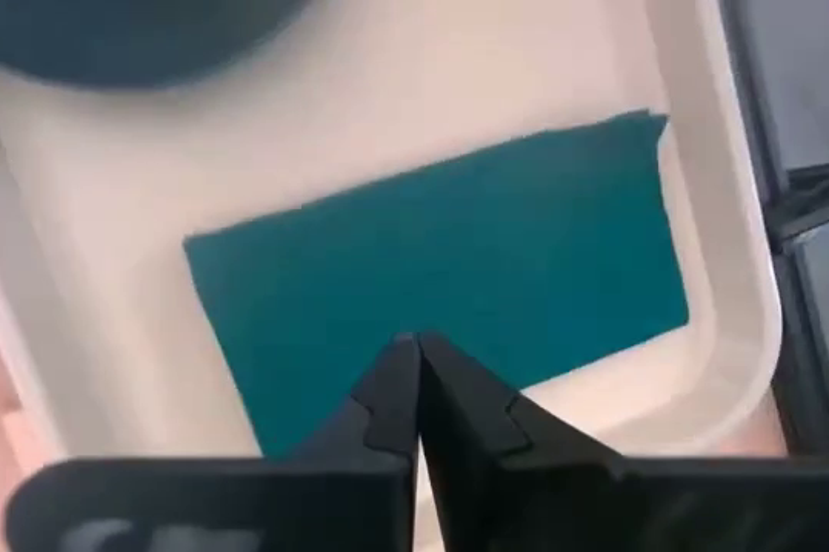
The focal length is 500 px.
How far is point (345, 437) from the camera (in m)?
0.062
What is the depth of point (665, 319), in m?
0.251
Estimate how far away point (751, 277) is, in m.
0.256
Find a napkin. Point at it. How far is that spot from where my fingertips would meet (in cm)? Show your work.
Where the fingertips would meet: pixel (421, 361), depth: about 10.9 cm
Napkin: pixel (499, 231), depth: about 23.8 cm
Forward = object depth - fingertip depth = 23.8 - 10.9 = 12.9 cm
Right of the fingertips: about 4.9 cm
Down from the fingertips: about -4.0 cm
Straight-line distance = sqrt(forward^2 + right^2 + down^2) = sqrt(12.9^2 + 4.9^2 + (-4.0)^2) = 14.4 cm
